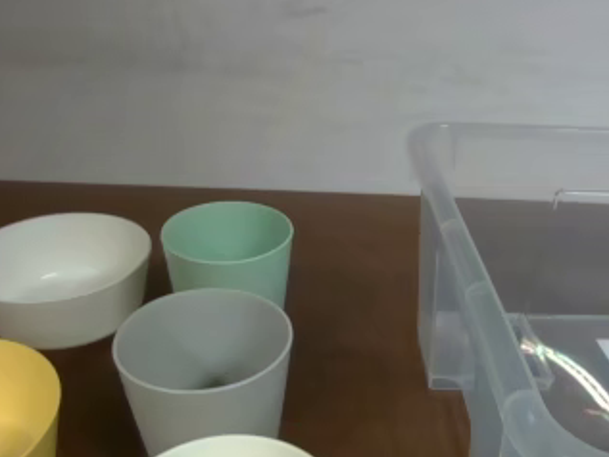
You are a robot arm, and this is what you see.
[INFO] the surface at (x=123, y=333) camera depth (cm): 27
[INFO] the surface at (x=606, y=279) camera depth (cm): 41
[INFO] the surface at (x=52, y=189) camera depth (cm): 64
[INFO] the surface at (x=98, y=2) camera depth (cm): 58
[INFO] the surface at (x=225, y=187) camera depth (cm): 65
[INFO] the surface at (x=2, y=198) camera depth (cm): 62
